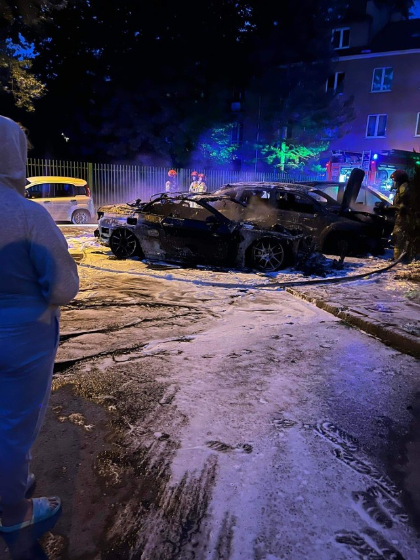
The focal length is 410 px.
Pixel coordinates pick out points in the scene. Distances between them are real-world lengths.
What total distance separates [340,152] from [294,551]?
2131 cm

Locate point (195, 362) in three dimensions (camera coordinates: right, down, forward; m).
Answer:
(-0.14, 0.84, 4.17)

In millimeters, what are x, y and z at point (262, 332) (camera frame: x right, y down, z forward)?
(657, 662, 5129)

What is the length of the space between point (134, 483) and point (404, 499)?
1609 millimetres

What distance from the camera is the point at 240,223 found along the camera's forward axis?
8656 mm

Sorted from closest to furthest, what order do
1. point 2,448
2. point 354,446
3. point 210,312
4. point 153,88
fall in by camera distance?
1. point 2,448
2. point 354,446
3. point 210,312
4. point 153,88

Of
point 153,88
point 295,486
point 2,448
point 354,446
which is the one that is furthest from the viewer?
point 153,88

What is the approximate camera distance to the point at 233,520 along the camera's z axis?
86.4 inches

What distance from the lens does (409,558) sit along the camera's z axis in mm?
1977

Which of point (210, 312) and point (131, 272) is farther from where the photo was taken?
point (131, 272)

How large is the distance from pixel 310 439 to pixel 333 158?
20.9 m

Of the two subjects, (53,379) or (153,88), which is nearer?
(53,379)

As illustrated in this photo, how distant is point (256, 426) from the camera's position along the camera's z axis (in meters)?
3.09

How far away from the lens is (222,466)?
2.62 metres

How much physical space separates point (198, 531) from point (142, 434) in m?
0.97

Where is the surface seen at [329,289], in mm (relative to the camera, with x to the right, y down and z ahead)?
(2192, 169, 7492)

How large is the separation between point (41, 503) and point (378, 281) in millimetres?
7609

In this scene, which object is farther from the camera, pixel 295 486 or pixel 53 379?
pixel 53 379

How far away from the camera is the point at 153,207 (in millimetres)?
9211

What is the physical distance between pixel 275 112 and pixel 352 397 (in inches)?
1008

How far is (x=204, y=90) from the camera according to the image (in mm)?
25719

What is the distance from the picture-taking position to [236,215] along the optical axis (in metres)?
10.3

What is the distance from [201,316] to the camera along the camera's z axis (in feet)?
18.7
